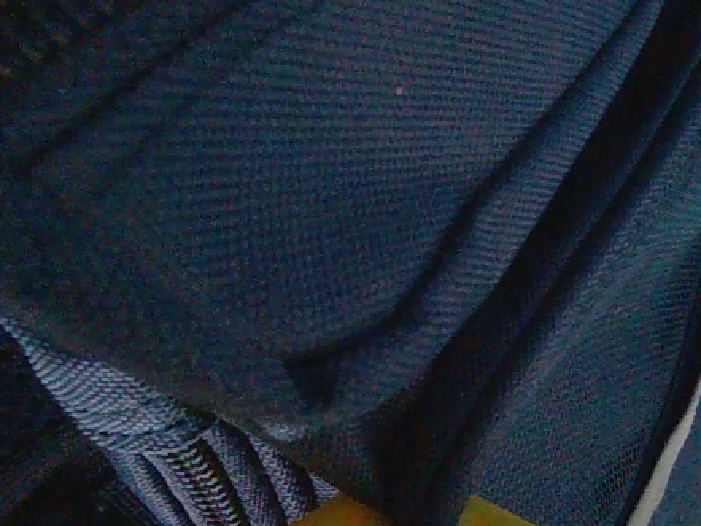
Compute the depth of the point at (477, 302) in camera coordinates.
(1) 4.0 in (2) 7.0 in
1
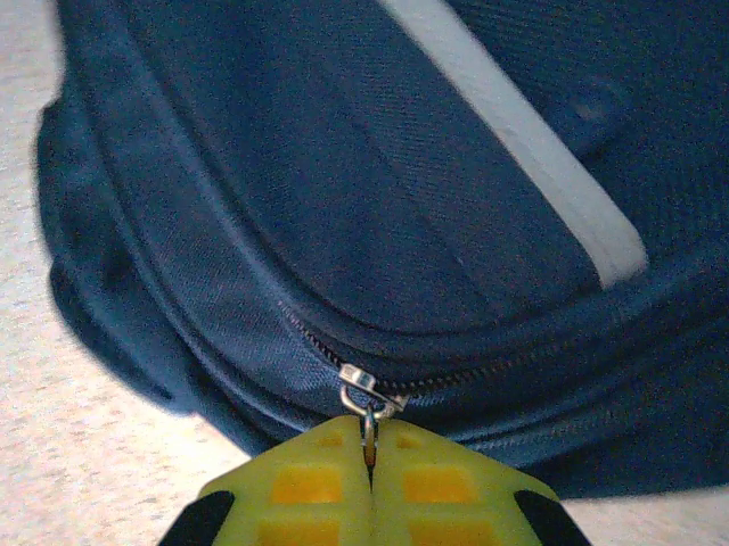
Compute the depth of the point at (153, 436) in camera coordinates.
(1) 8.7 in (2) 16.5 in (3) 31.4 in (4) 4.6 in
1
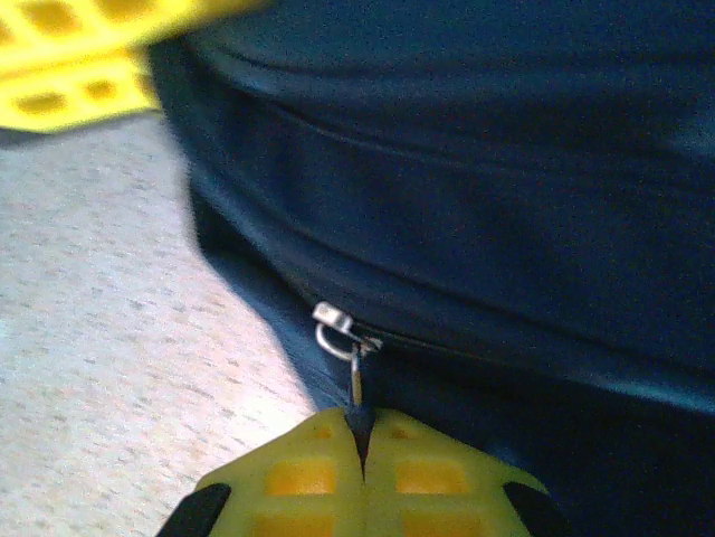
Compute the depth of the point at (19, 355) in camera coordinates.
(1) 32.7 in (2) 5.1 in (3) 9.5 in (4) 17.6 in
3
